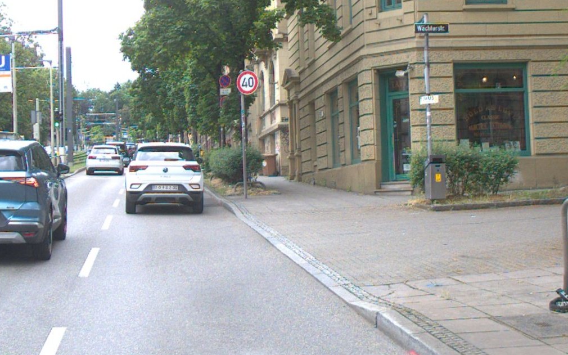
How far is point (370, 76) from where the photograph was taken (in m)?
23.9

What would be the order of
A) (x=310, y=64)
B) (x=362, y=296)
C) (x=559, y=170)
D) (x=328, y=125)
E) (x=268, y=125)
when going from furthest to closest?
(x=268, y=125)
(x=310, y=64)
(x=328, y=125)
(x=559, y=170)
(x=362, y=296)

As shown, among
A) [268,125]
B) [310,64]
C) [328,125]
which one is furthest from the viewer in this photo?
[268,125]

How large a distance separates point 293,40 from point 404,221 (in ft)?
64.3

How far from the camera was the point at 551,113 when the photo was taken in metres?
23.5

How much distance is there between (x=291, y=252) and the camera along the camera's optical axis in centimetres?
1300

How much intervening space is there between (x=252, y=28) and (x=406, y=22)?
4991mm

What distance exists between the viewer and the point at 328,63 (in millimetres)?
28703

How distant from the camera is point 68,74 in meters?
55.3

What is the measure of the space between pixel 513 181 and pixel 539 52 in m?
3.22

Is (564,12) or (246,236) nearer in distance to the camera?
(246,236)

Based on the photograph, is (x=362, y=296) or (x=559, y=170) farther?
(x=559, y=170)

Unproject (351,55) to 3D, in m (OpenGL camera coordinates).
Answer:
(1.91, 3.26, -25.60)

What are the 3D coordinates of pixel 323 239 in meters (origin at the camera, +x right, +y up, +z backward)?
(0.61, -0.93, -14.34)

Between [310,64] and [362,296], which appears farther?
[310,64]

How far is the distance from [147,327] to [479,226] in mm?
8309

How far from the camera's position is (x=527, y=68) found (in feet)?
77.5

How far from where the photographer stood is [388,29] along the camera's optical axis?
23.6 meters

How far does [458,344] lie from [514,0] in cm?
1839

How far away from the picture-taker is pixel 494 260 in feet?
36.0

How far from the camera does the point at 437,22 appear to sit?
2318cm

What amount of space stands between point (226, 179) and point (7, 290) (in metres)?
20.0

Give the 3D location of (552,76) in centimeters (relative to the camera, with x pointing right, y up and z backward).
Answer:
(663, 240, -2294)
